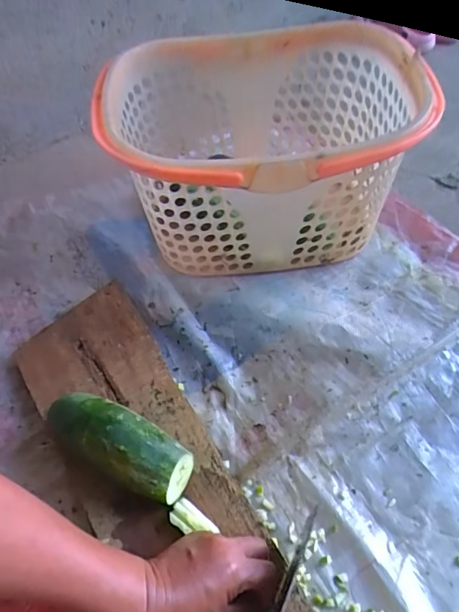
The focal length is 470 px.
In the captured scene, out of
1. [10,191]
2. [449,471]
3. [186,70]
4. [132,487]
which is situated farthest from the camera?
[10,191]

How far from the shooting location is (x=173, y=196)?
559 millimetres

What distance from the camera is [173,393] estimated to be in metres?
0.559

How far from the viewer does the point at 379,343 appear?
1.864 feet

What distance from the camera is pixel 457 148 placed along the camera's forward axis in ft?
2.882

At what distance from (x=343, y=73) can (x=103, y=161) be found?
48.7 centimetres

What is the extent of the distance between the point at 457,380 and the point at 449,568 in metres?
0.204

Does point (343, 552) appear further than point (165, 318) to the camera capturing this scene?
No

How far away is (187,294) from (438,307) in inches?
13.24

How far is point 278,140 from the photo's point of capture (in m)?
0.848

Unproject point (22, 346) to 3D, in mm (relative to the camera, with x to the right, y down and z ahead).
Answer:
(-272, 53, 613)

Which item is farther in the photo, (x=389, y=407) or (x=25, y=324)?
(x=25, y=324)

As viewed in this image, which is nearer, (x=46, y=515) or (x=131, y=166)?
(x=46, y=515)

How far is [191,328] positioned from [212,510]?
0.238 meters

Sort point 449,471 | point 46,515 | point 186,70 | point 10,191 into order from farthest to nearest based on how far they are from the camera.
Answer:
1. point 10,191
2. point 186,70
3. point 449,471
4. point 46,515

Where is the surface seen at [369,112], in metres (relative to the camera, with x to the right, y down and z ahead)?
(0.214, -0.296, 0.713)

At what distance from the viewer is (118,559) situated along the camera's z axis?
1.203 ft

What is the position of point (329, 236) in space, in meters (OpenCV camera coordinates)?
(0.138, -0.096, 0.641)

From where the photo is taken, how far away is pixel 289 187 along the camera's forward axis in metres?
0.534

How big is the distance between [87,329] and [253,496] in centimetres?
29.8

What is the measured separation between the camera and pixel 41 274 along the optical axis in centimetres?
71.5

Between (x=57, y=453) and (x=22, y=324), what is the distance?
0.204 m

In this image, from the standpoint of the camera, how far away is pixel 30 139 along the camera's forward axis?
0.912m
